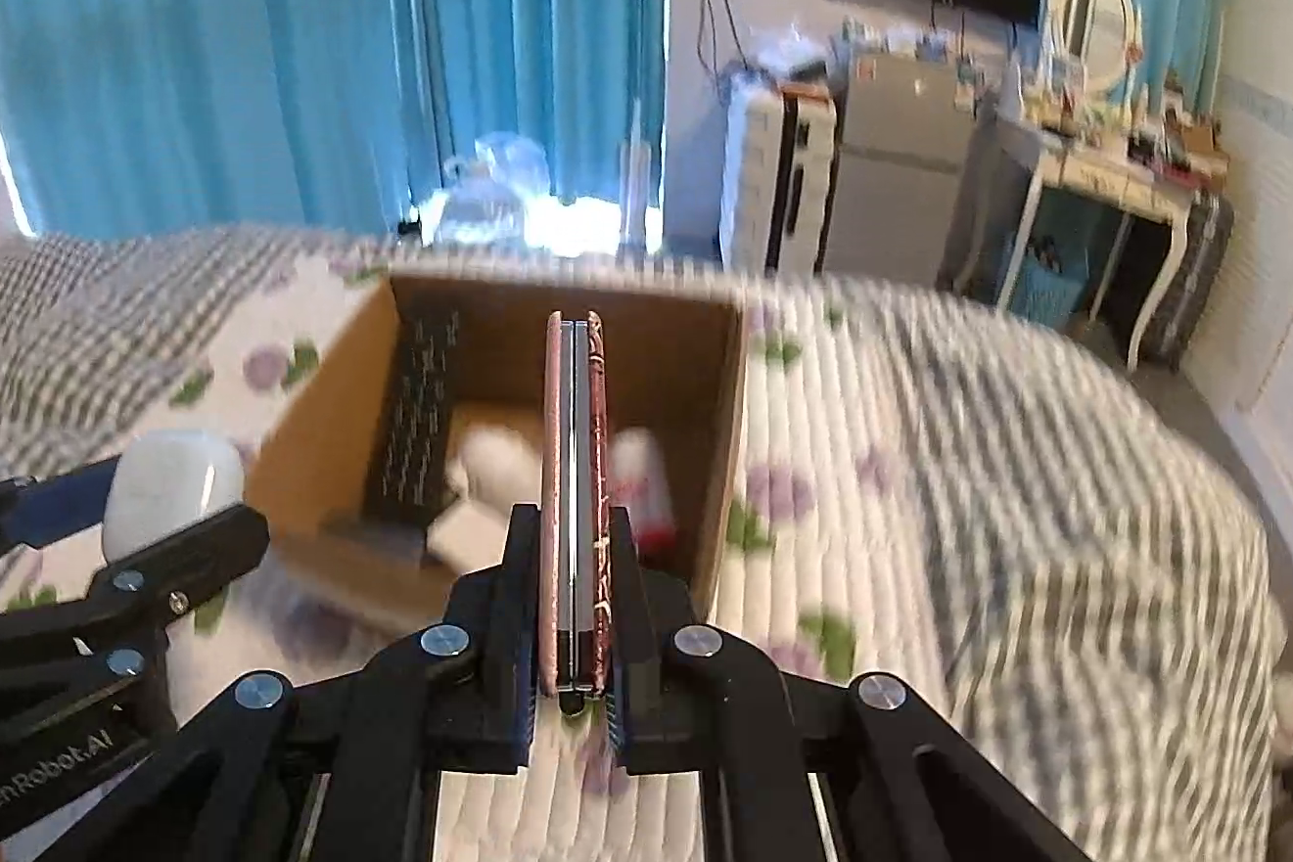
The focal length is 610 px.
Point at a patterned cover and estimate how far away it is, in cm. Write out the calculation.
Location: (575, 492)
Edges: (543, 514), (610, 515)
Apparent size = sqrt((610 - 543)^2 + (515 - 514)^2) = 67 px
Physical size ≈ 1.0 cm
Distance = focal length * physical size / apparent size = 610 * 1.0 / 67 = 9.1 cm
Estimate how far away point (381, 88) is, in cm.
187.0
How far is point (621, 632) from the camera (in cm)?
8.1
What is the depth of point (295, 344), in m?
0.470
